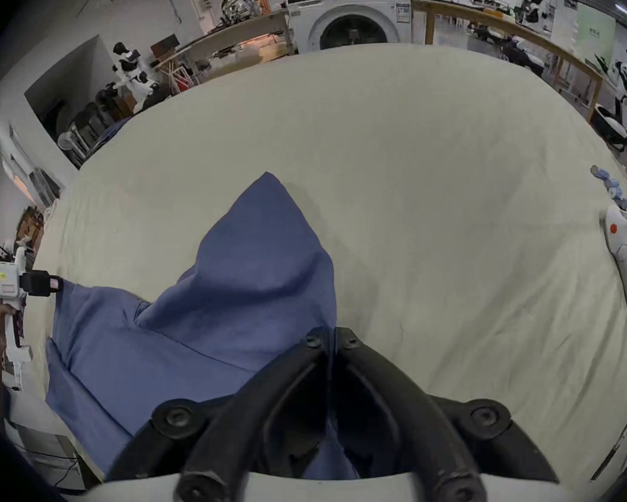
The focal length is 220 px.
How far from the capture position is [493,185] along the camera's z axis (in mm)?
168

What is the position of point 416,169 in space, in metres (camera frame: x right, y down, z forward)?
(0.106, -0.084, 0.197)

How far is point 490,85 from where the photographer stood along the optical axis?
25.7cm

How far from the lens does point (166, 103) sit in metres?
0.594

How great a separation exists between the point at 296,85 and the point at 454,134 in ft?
1.054

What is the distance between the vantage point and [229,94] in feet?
1.360

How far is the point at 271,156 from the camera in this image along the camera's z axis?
0.252m

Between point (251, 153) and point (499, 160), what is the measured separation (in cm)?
32.0

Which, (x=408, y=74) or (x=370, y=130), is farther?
(x=408, y=74)

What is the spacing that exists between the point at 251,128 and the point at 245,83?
0.964 feet

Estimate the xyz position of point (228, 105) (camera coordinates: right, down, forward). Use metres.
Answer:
(-0.189, -0.304, 0.372)

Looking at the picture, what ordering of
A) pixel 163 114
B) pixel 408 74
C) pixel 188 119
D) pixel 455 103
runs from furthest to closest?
pixel 163 114
pixel 188 119
pixel 408 74
pixel 455 103

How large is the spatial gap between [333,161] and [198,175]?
0.193 metres

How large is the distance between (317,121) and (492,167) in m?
0.237

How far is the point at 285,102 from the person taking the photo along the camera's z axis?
0.316 meters

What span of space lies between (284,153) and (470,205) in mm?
220

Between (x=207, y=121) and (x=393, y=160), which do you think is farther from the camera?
(x=207, y=121)

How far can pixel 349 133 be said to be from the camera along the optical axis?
0.795ft

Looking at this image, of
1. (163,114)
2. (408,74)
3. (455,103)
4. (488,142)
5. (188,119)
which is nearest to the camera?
(488,142)

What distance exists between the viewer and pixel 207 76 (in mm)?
1168

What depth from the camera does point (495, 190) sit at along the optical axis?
0.165 meters

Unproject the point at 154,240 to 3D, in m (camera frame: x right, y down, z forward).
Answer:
(-0.211, -0.010, 0.239)

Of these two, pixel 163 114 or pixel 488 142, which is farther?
pixel 163 114
